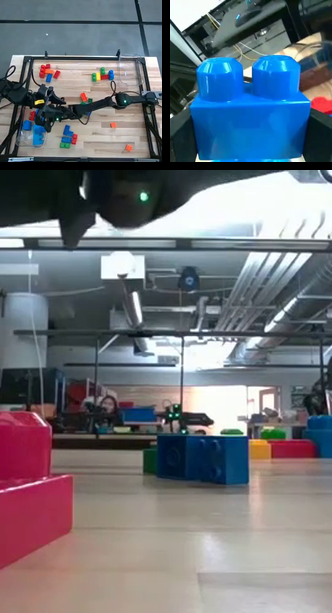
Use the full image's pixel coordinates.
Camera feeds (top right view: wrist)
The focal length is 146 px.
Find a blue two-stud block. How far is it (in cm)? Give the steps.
Position in the image: (249, 108)
Opposite edges: (190, 109), (310, 108)
Apparent size = sqrt((310 - 190)^2 + (109 - 108)^2) = 120 px
True size ≈ 6.3 cm
Depth = focal length * true size / apparent size = 146 * 6.3 / 120 = 7.7 cm
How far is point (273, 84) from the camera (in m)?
0.075
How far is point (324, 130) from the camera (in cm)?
6.6
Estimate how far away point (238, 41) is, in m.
0.655
